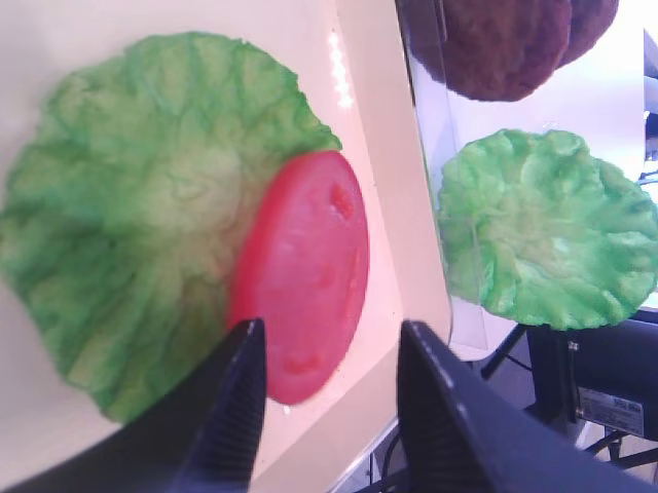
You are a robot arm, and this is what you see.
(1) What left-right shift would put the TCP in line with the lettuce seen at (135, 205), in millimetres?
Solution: Left by 54mm
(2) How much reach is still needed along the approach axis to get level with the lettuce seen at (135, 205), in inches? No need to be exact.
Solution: Approx. 1in
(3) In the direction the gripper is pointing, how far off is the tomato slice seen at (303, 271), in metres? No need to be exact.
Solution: Approx. 0.04m
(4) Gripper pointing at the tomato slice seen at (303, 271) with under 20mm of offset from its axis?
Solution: Yes
